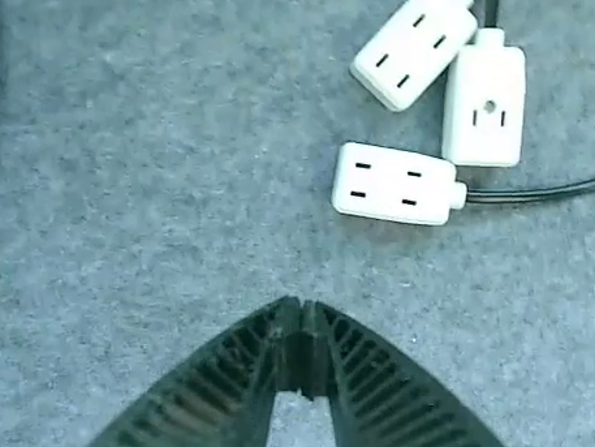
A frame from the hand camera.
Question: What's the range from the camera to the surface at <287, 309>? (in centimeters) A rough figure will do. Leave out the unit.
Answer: 12

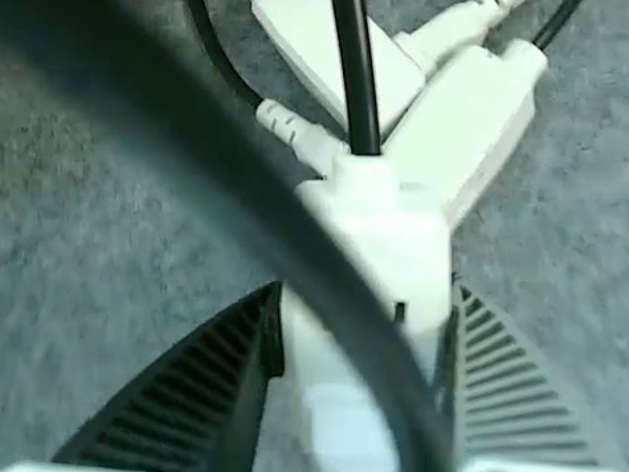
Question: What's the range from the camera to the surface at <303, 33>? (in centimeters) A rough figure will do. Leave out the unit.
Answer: 14

